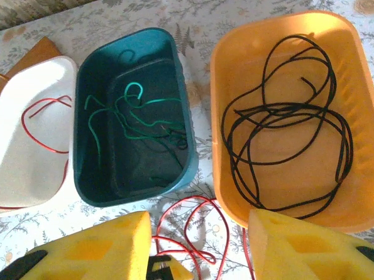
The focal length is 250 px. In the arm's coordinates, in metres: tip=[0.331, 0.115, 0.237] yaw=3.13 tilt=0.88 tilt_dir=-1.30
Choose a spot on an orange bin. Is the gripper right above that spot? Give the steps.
Orange bin: pixel (371, 135)
Spot straight below the gripper: (259, 227)
Error right in the image ≈ 0.122 m
Error up in the image ≈ 0.079 m
Image right, in the arm's axes = (cos(yaw), sin(yaw)) = (cos(3.13), sin(3.13)) = (-1.000, 0.012)
Image up, in the arm's axes = (-sin(yaw), cos(yaw)) = (-0.012, -1.000)
Move = error right × image right + error up × image up = 0.122 × (-1.000, 0.012) + 0.079 × (-0.012, -1.000) = (-0.123, -0.078) m
New position = tip + move = (0.331, 0.115) + (-0.123, -0.078) = (0.208, 0.037) m
Distance to move = √((-0.123)² + (-0.078)²) = 0.146 m
Lined up (within 0.02 m)? 0.146 ≥ 0.02, so no
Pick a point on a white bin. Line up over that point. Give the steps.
White bin: pixel (19, 167)
Spot straight below the gripper: (259, 227)
Error right in the image ≈ -0.369 m
Error up in the image ≈ 0.098 m
Image right, in the arm's axes = (cos(yaw), sin(yaw)) = (cos(3.13), sin(3.13)) = (-1.000, 0.012)
Image up, in the arm's axes = (-sin(yaw), cos(yaw)) = (-0.012, -1.000)
Move = error right × image right + error up × image up = -0.369 × (-1.000, 0.012) + 0.098 × (-0.012, -1.000) = (0.368, -0.102) m
New position = tip + move = (0.331, 0.115) + (0.368, -0.102) = (0.699, 0.013) m
Distance to move = √(0.368² + (-0.102)²) = 0.382 m
Lined up before moving (within 0.02 m)? 0.382 ≥ 0.02, so no
